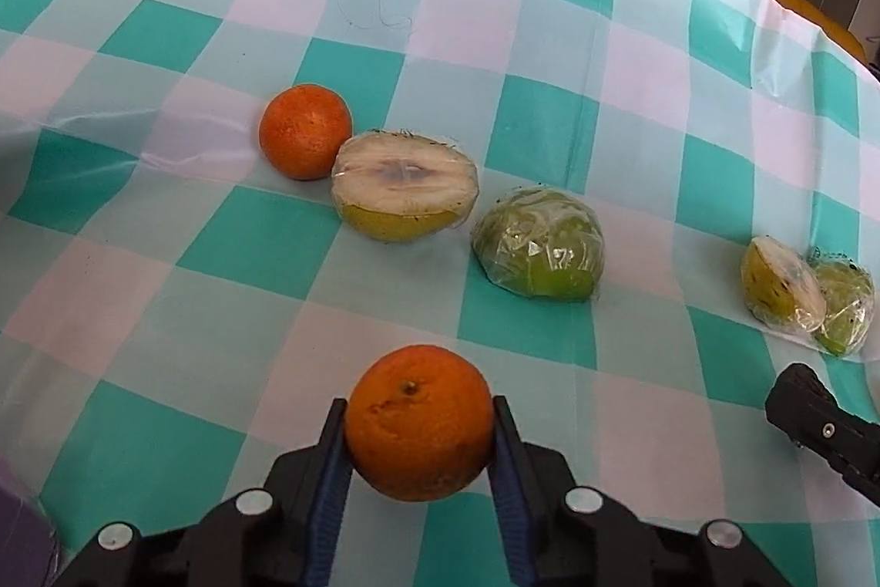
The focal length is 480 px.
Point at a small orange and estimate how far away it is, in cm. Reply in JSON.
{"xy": [417, 423], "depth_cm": 9.7}
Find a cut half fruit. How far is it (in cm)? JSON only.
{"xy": [400, 187], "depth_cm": 18.3}
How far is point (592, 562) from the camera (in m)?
0.06
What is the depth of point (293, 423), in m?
0.14
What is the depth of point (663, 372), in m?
0.18
